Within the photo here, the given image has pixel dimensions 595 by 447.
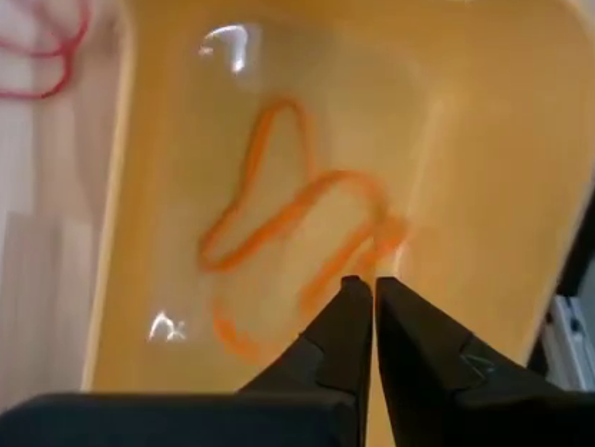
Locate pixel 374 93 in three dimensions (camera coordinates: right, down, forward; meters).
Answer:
(0.033, -0.056, 0.196)

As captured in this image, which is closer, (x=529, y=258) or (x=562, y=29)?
(x=562, y=29)

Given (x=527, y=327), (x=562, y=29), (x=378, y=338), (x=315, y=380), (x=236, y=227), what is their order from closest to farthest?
1. (x=315, y=380)
2. (x=378, y=338)
3. (x=562, y=29)
4. (x=527, y=327)
5. (x=236, y=227)

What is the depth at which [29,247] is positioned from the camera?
0.179 m

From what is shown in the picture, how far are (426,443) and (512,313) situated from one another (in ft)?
0.349

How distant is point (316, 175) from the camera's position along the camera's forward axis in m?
0.200

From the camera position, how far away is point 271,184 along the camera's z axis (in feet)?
0.642

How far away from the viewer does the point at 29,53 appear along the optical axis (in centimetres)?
16.0

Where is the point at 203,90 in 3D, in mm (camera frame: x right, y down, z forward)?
(-35, -50, 178)

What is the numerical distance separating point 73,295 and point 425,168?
158 millimetres

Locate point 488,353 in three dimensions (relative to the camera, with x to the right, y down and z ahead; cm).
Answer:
(2.9, 1.9, 6.8)

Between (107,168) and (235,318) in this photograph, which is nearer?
(107,168)

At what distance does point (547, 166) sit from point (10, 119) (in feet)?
0.602

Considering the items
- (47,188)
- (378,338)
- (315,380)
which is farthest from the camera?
(47,188)

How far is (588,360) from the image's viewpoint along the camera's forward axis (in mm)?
246

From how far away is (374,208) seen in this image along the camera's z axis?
0.694ft

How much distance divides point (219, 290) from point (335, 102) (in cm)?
9.4

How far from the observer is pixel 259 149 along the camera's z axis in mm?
190

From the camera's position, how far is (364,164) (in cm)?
20.4

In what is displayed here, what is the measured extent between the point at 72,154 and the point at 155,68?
0.143 feet

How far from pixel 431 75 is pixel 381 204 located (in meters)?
0.061

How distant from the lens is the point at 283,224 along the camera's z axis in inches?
7.94
